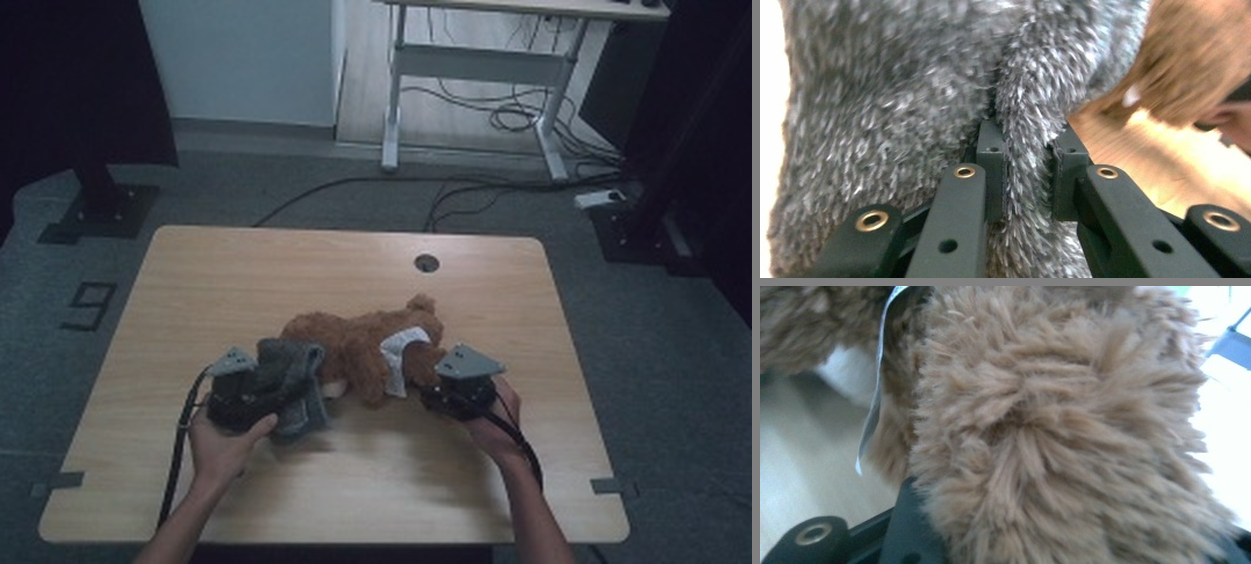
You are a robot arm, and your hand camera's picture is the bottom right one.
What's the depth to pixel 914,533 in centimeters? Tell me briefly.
Pixel 914,533 lies at roughly 6.1 cm from the camera.
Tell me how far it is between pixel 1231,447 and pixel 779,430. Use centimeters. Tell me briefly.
The distance separating pixel 1231,447 and pixel 779,430 is roughly 40.2 cm.
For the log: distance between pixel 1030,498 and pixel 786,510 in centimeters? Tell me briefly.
The Euclidean distance from pixel 1030,498 to pixel 786,510 measures 15.6 cm.
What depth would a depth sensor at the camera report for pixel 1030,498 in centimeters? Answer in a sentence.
From where the picture was taken, pixel 1030,498 is about 6.0 cm away.
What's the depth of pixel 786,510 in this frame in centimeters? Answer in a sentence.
From the look of it, pixel 786,510 is 14.1 cm from the camera.
